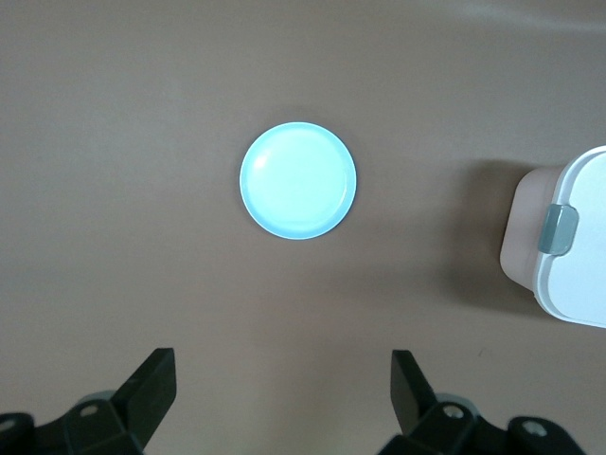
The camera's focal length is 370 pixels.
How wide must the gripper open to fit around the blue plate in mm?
roughly 187 mm
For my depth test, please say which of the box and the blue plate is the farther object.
the blue plate
